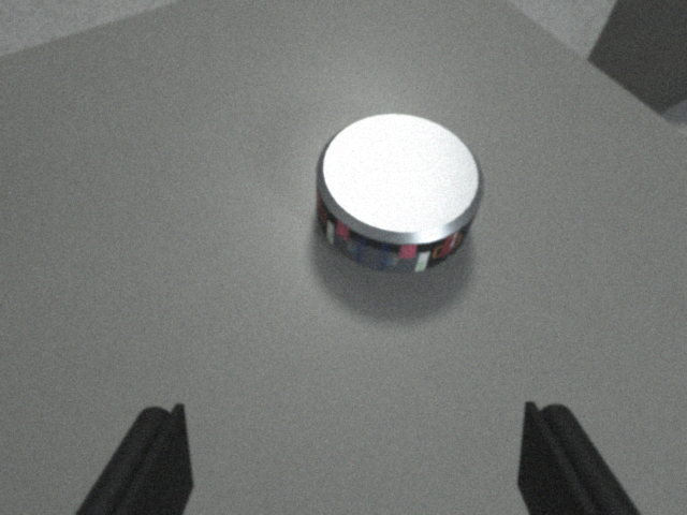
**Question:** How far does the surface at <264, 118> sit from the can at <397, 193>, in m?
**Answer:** 0.118 m

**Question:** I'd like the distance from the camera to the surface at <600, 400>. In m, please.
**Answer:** 0.246 m

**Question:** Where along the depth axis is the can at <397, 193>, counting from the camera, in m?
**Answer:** 0.261 m

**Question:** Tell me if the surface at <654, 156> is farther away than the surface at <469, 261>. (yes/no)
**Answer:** yes

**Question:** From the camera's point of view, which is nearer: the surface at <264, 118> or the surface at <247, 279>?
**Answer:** the surface at <247, 279>

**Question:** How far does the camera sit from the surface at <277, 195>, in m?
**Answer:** 0.302 m

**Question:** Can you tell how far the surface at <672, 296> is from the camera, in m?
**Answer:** 0.277 m

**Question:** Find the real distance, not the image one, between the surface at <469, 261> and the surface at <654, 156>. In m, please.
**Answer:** 0.147 m

